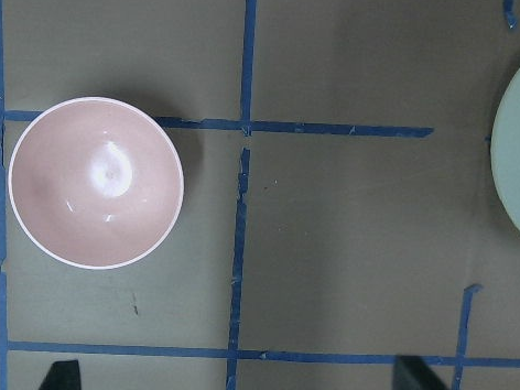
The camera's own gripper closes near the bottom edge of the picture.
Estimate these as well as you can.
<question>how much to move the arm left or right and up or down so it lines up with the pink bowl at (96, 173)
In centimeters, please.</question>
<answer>Left 10.7 centimetres, up 3.7 centimetres</answer>
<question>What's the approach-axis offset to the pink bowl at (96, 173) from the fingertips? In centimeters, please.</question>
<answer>~34.1 centimetres</answer>
